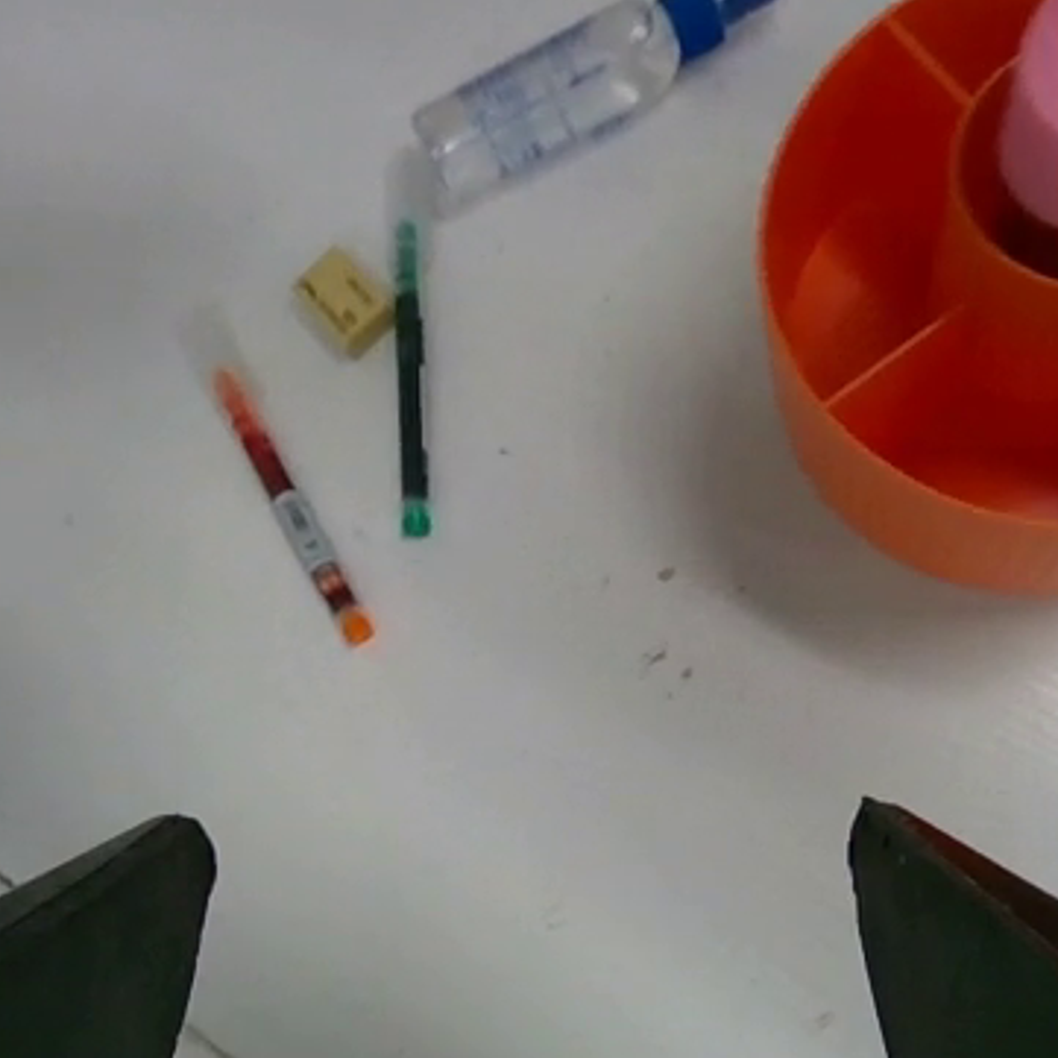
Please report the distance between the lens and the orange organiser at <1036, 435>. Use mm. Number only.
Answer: 310
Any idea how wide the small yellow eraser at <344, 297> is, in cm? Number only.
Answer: 2.5
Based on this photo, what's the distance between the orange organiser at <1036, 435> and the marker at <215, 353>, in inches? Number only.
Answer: 11.0
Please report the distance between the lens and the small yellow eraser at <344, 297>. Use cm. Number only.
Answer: 39.6
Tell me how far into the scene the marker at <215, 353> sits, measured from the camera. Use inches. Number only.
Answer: 16.4
